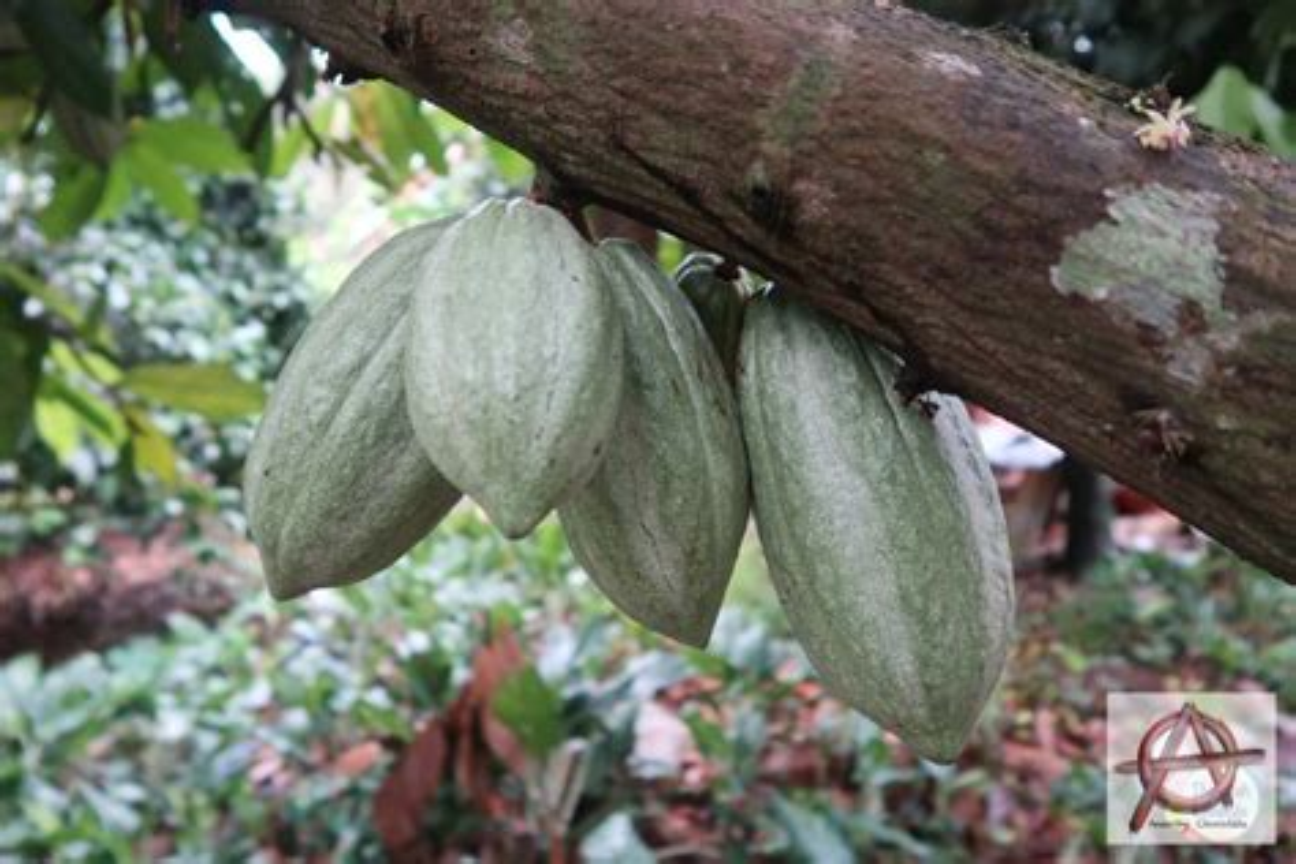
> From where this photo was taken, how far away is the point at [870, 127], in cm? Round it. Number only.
68
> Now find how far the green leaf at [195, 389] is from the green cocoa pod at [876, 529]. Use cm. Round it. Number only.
85
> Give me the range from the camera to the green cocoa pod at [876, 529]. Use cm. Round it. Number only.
73
